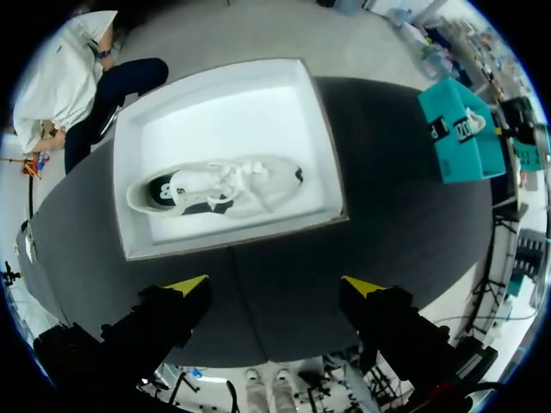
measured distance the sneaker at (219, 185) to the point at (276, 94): 0.239 metres
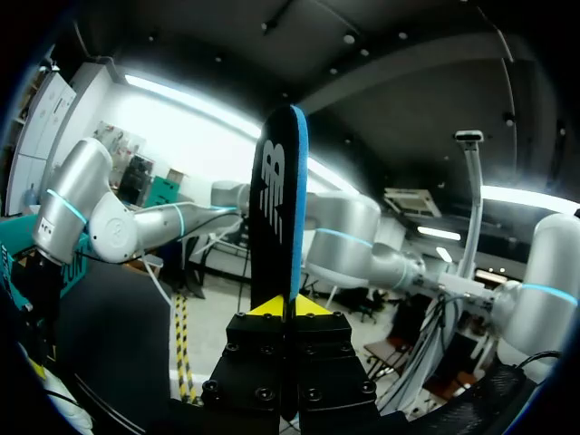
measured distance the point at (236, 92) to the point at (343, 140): 2.176 metres
